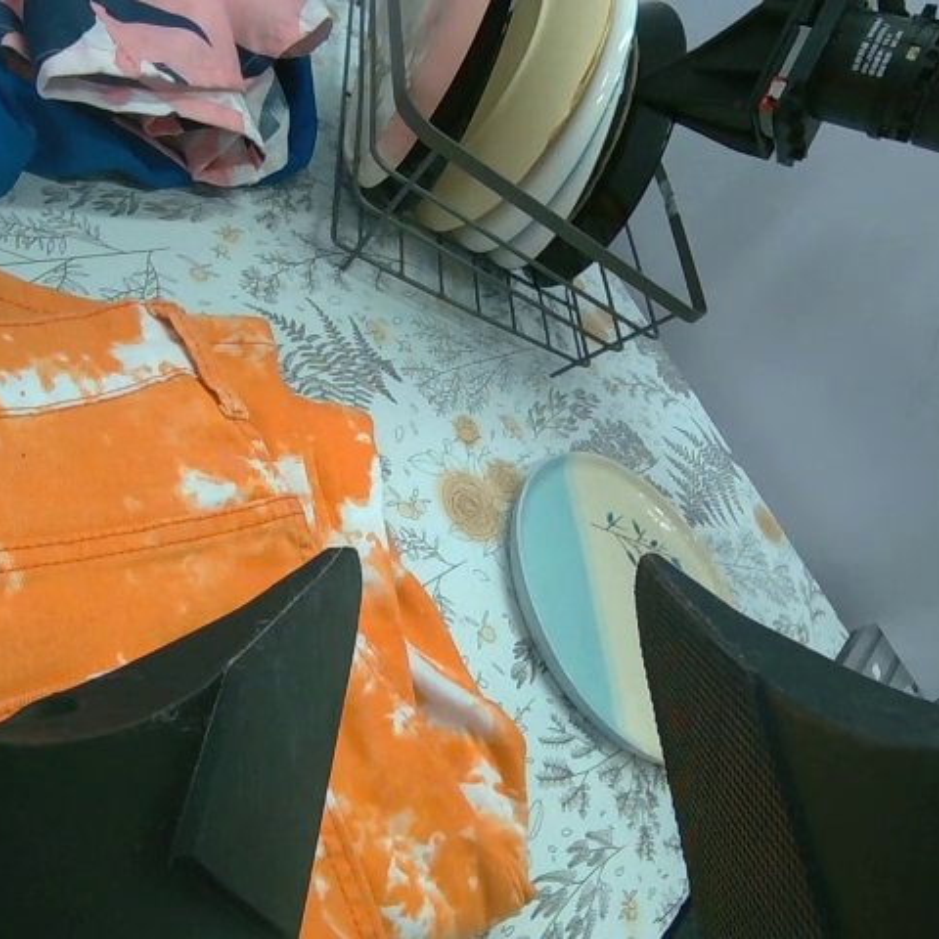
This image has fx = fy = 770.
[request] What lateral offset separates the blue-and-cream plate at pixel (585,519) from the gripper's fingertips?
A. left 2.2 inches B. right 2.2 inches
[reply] B.
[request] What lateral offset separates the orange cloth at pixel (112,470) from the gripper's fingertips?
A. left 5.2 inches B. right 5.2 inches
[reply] A.
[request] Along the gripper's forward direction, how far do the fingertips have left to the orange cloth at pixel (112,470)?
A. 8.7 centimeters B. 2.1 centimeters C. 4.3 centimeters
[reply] A.
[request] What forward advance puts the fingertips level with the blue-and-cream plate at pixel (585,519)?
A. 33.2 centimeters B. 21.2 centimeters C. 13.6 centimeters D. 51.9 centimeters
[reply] B.
